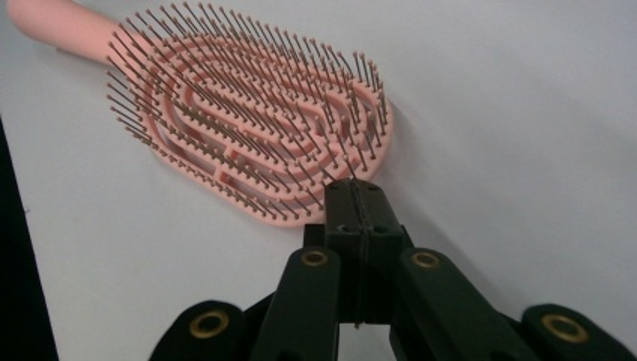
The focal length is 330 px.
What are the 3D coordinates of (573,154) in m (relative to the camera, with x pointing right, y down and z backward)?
(0.091, -0.009, -0.115)

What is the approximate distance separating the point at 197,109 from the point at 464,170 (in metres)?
0.11

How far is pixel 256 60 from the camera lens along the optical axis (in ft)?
0.49

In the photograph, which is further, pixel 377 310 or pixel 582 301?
pixel 582 301

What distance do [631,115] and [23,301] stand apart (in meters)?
0.26

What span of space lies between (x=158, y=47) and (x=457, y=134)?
0.454ft

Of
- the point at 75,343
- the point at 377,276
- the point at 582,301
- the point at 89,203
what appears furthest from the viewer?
the point at 89,203

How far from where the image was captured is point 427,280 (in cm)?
6.1

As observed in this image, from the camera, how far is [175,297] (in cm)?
12.7

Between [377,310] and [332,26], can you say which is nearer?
[377,310]

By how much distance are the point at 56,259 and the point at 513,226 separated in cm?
18.9

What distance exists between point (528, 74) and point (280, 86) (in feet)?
0.33

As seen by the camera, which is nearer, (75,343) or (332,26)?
(75,343)

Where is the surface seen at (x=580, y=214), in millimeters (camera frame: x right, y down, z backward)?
(87, 11, -108)

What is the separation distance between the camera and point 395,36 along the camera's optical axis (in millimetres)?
150

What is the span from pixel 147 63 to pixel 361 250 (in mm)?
135

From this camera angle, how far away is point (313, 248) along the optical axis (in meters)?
0.07

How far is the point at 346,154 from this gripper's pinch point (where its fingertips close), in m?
0.02

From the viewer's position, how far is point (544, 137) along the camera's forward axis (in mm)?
119

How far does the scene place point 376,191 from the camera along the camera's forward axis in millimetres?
91

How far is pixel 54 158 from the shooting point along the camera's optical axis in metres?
0.17

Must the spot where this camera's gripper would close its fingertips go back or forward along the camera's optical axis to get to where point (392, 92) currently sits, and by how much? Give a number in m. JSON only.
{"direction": "forward", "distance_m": 0.028}

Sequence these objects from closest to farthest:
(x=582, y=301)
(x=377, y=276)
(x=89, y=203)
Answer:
(x=377, y=276) < (x=582, y=301) < (x=89, y=203)

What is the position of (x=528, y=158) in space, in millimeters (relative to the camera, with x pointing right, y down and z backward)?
(76, -8, -118)

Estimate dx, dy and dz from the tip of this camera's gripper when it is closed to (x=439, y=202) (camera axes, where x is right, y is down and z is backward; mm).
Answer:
(35, 1, -6)

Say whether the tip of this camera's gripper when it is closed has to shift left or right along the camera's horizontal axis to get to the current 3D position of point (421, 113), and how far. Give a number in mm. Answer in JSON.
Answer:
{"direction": "right", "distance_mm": 33}

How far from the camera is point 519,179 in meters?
0.12
